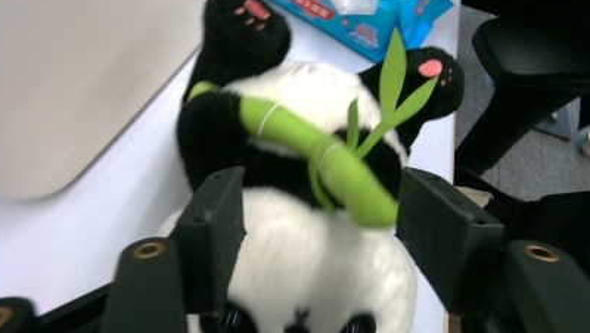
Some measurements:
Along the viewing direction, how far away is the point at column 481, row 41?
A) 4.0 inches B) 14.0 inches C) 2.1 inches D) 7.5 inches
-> B
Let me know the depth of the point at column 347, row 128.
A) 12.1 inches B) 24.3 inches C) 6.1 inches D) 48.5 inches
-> C
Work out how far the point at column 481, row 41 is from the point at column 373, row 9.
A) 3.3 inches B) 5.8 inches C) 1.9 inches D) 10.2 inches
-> B
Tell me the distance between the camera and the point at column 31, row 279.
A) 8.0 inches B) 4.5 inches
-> A
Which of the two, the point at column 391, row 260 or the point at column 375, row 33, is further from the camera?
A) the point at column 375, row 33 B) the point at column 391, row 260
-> A
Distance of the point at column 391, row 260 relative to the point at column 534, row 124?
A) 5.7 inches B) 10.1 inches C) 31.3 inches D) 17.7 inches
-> D
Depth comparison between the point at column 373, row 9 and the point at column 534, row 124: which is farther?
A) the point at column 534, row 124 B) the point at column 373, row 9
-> A
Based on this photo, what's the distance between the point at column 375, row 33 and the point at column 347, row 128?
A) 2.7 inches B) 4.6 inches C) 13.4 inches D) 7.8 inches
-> D
